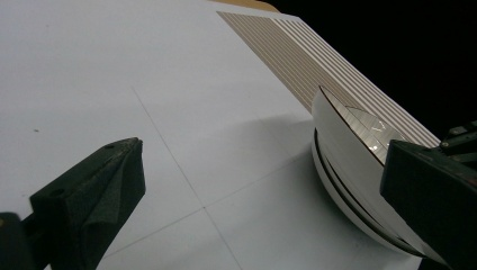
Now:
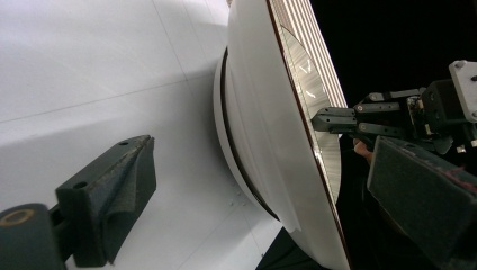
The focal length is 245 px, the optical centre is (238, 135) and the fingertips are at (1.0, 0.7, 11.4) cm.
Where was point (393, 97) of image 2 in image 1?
[475, 125]
